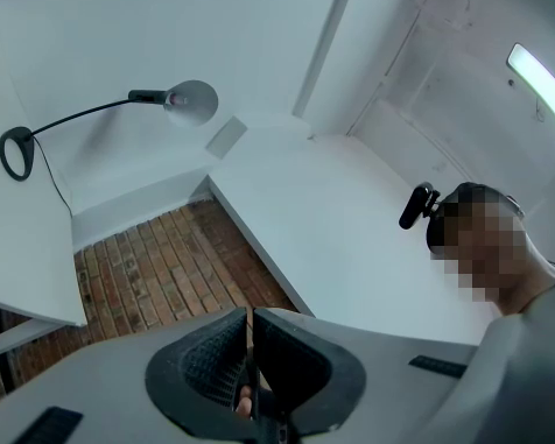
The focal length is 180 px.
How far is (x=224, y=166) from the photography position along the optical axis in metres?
0.82

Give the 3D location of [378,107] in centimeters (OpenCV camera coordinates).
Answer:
(99.4, -107.3, 143.5)

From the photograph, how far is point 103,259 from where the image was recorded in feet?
1.69

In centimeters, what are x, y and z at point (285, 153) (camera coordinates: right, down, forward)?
(5.5, -43.8, 108.7)

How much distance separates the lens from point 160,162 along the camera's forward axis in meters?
0.67

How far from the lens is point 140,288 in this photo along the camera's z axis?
52.8cm

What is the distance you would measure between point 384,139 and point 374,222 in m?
1.07

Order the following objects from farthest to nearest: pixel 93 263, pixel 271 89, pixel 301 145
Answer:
pixel 301 145 > pixel 271 89 > pixel 93 263

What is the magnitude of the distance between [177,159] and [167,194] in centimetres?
17.6

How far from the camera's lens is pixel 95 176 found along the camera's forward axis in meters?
0.48

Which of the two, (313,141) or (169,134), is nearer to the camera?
(169,134)

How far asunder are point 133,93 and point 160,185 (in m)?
0.38

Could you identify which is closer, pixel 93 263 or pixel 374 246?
pixel 93 263

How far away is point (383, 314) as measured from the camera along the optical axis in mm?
669

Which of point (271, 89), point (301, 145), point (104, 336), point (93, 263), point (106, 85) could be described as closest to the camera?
point (106, 85)

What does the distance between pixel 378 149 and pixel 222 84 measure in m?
1.59

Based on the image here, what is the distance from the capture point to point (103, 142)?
435 mm

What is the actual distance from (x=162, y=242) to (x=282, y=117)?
0.95 meters

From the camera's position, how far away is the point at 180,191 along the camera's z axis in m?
0.74

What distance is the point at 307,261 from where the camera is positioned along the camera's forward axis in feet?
2.26

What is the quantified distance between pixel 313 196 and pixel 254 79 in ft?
2.13

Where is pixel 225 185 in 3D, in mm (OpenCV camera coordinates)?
(-237, -169, 777)

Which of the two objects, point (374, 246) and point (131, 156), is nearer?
point (131, 156)
